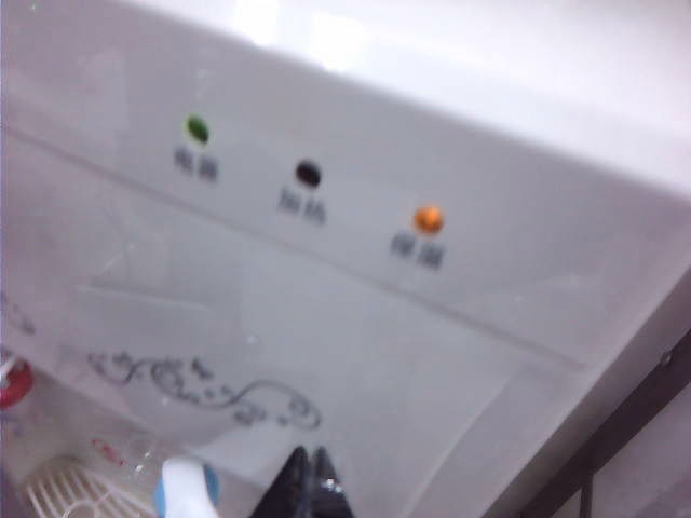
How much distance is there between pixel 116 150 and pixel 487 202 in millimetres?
79

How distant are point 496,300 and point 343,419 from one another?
59mm

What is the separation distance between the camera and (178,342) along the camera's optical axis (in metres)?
0.138

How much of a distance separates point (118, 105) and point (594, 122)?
88 mm

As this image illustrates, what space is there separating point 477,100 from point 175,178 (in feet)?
0.211

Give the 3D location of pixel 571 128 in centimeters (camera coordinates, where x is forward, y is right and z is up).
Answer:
(7.3, 3.3, 1.9)

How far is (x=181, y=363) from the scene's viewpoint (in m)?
0.144

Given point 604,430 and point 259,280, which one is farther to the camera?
point 604,430

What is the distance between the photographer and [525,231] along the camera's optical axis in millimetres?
81

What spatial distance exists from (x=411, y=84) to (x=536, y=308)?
4.5cm

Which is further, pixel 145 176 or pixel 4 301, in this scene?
pixel 4 301

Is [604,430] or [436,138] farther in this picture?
[604,430]

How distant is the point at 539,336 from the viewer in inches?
3.63

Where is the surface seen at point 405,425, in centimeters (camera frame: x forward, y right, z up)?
(12.2, 1.3, -4.2)

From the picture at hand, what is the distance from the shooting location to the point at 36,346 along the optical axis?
0.572 ft

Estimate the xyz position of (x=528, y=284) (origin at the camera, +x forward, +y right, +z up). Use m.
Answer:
(0.087, 0.031, -0.005)

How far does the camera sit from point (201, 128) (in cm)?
9.5

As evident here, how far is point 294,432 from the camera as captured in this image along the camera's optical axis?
141 mm

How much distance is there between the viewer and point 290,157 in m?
0.090

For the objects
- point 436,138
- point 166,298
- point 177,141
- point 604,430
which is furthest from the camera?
point 604,430

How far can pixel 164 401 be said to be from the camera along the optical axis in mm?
159

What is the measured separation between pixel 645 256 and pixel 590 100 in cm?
2.5

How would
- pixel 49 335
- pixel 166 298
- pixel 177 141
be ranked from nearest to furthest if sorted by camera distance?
pixel 177 141 < pixel 166 298 < pixel 49 335
